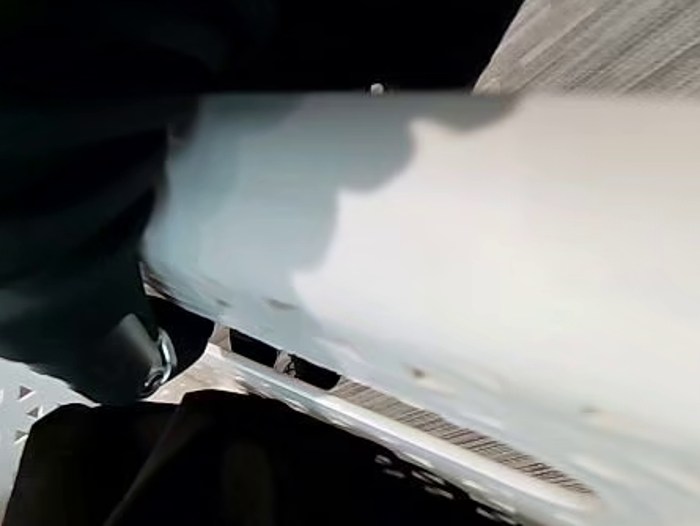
**How far does the camera sit from pixel (197, 216)? No need to be exact.**
6 centimetres

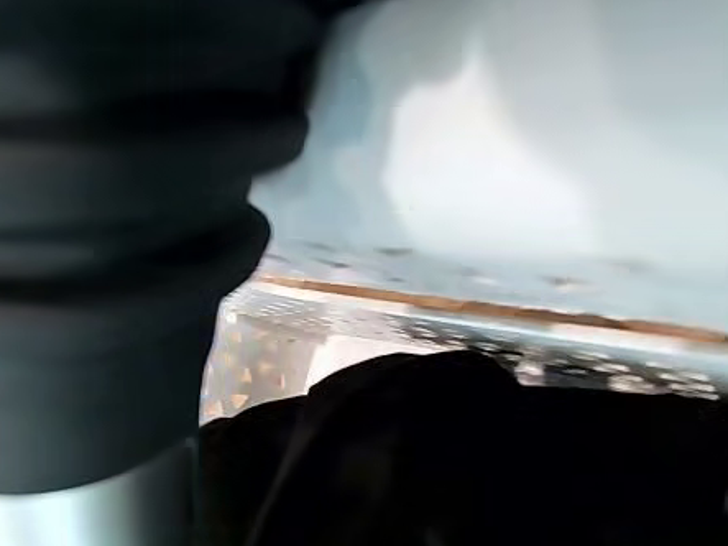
**How far does the camera sit from pixel (400, 166)? No need to be exact.**
7 centimetres

